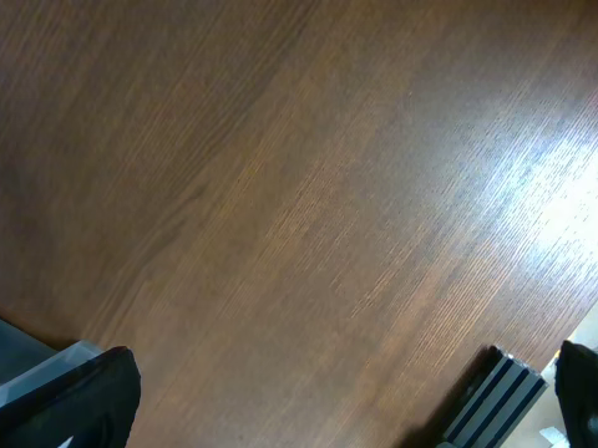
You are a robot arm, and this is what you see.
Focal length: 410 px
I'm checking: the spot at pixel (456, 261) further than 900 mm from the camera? No
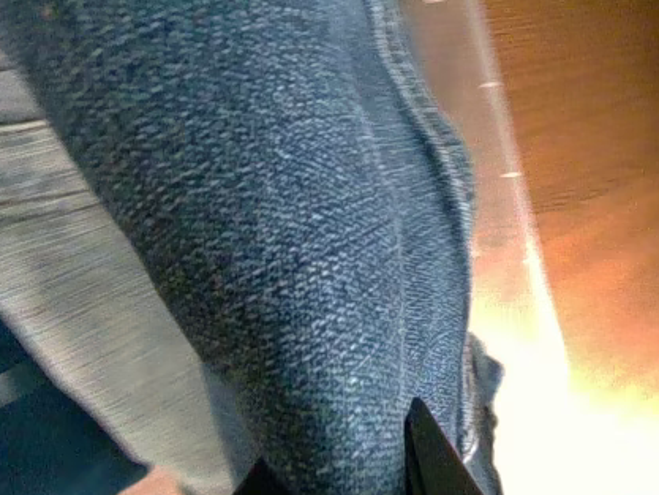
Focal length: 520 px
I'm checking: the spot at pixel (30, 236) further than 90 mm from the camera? Yes
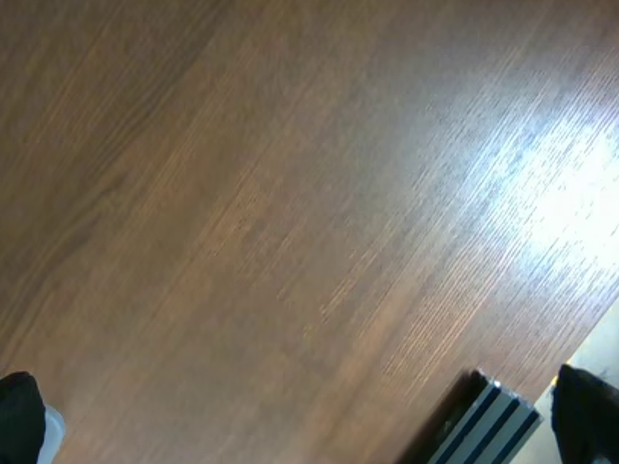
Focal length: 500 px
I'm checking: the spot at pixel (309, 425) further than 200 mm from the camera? Yes
